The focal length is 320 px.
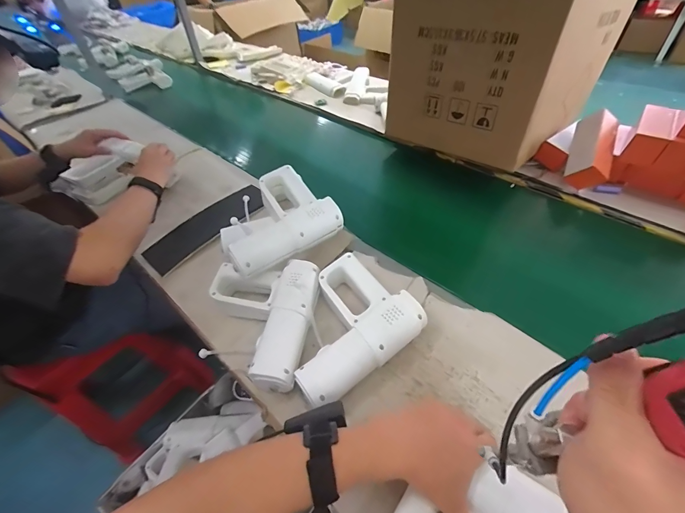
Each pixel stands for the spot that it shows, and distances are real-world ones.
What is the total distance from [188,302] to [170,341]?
50.5cm

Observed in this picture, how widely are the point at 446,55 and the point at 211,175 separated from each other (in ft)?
2.134

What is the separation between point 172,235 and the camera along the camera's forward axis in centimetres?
72.6

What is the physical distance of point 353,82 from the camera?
3.993 feet

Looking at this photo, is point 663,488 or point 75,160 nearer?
point 663,488

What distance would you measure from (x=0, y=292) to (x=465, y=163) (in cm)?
101.6

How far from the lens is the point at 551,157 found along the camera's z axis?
0.798 m

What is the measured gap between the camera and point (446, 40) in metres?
0.681

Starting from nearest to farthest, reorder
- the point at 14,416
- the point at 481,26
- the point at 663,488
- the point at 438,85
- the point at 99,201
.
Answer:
1. the point at 663,488
2. the point at 481,26
3. the point at 438,85
4. the point at 99,201
5. the point at 14,416

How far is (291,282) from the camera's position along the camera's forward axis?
0.532m

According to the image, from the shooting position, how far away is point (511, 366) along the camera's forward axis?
0.458 m

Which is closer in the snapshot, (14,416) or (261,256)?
(261,256)

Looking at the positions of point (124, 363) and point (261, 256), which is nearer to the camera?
point (261, 256)

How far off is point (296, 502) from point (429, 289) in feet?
1.220

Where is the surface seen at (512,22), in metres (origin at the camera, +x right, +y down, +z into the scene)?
(0.315, -0.434, 0.591)

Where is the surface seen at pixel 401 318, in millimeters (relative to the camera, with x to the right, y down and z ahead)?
(88, 92, 470)

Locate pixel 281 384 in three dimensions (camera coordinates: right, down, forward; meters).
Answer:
(-0.086, 0.179, 0.446)

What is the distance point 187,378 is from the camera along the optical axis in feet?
3.628

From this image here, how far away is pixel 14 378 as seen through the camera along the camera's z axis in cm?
75.0

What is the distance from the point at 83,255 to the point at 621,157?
1083 mm

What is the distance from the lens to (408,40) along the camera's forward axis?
723mm

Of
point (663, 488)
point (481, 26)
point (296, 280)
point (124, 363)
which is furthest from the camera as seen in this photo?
point (124, 363)

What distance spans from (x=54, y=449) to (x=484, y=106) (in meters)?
1.517
